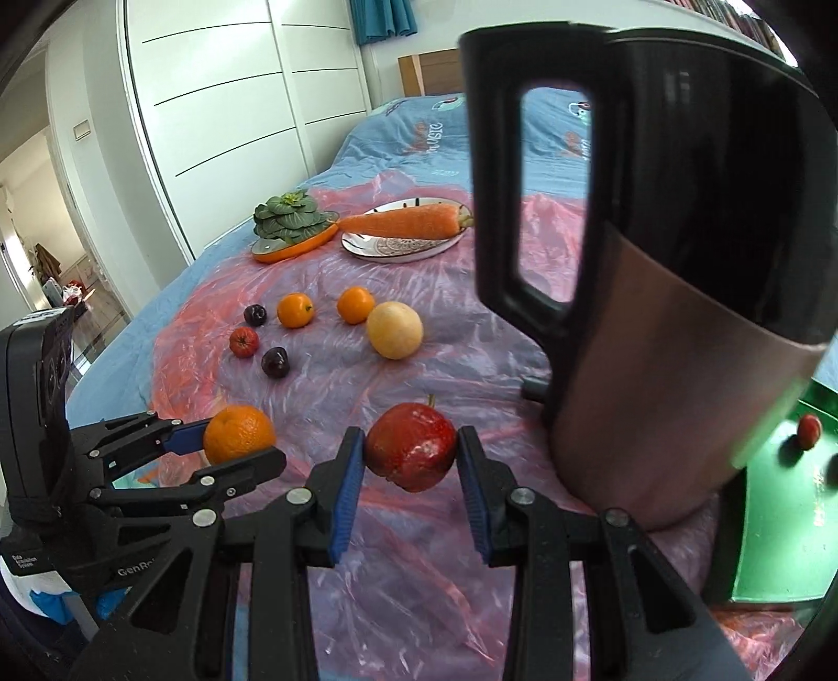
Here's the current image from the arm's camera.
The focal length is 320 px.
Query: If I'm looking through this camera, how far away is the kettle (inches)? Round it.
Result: Approx. 3 inches.
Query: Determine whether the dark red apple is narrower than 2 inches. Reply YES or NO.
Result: YES.
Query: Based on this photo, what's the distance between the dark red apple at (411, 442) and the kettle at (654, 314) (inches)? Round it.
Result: Approx. 4 inches.
